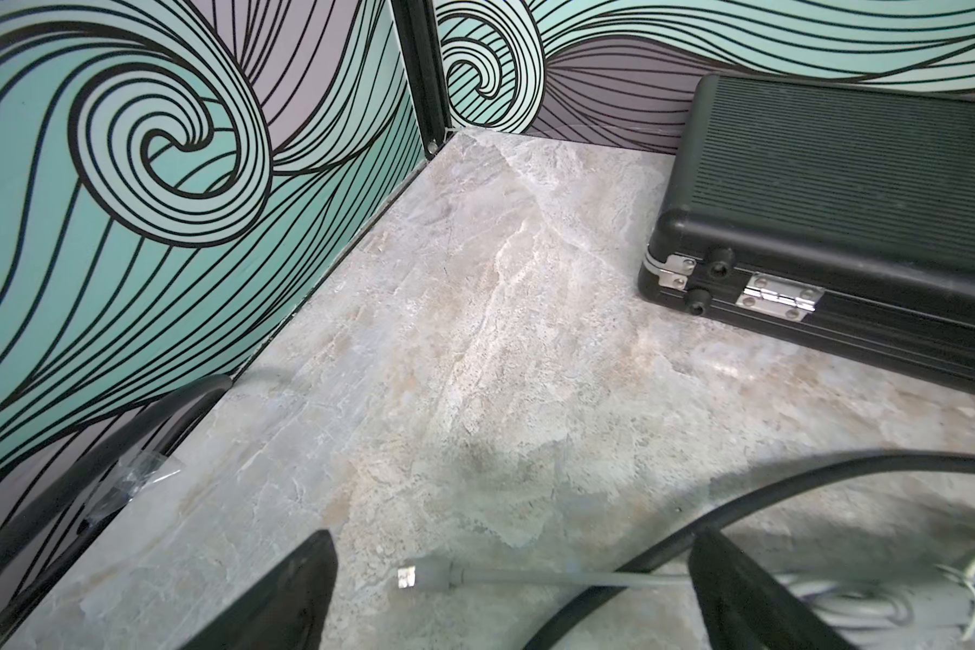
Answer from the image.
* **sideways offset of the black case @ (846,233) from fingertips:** 6.5 in to the right
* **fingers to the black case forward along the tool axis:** 4.7 in
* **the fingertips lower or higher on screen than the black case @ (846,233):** lower
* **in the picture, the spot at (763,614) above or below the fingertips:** below
